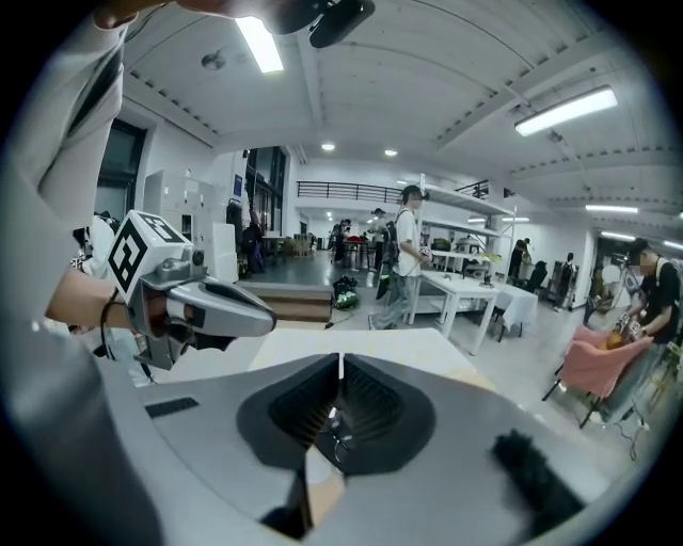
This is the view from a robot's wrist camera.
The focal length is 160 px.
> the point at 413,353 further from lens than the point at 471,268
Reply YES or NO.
NO
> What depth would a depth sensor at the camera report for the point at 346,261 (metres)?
4.48 meters
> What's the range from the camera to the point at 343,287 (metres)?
2.69 meters
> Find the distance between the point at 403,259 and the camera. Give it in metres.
1.62 meters
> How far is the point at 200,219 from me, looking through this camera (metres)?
1.70 meters
